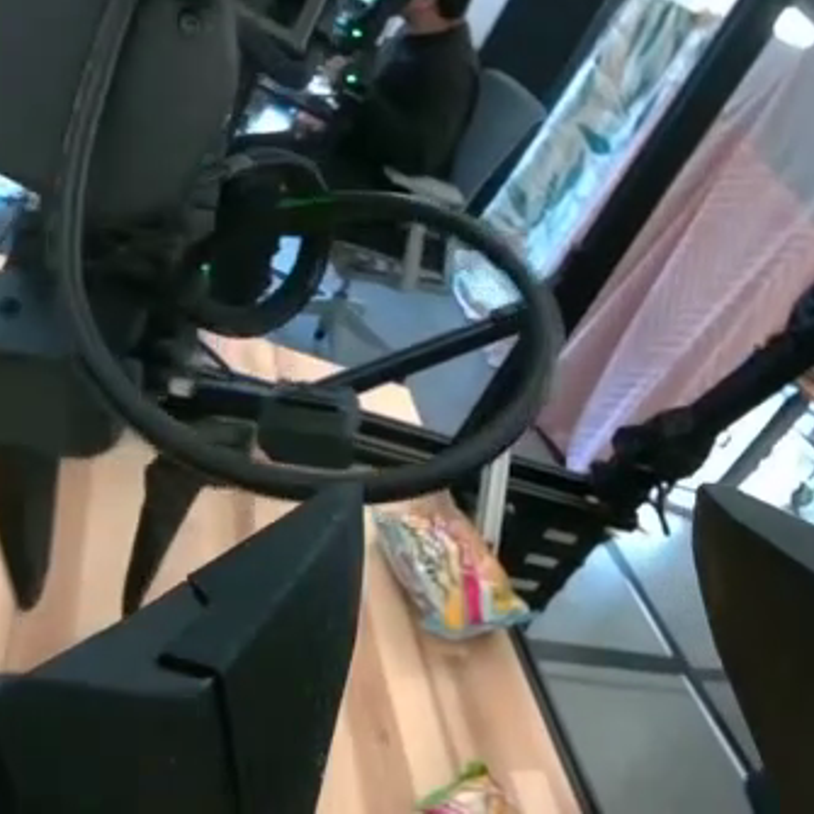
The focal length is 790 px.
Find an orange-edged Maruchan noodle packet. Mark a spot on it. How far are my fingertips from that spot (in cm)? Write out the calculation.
Where the fingertips would meet: pixel (530, 521), depth ≈ 11.0 cm
Orange-edged Maruchan noodle packet: pixel (445, 569), depth ≈ 67.3 cm
Forward = object depth − fingertip depth = 67.3 − 11.0 = 56.3 cm
Right of the fingertips ≈ -2.0 cm
Down from the fingertips ≈ 13.9 cm
Distance = √(forward² + right² + down²) = √(56.3² + (-2.0)² + 13.9²) = 58.0 cm
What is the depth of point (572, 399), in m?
3.316
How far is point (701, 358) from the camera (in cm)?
288.8
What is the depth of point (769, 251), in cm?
273.7
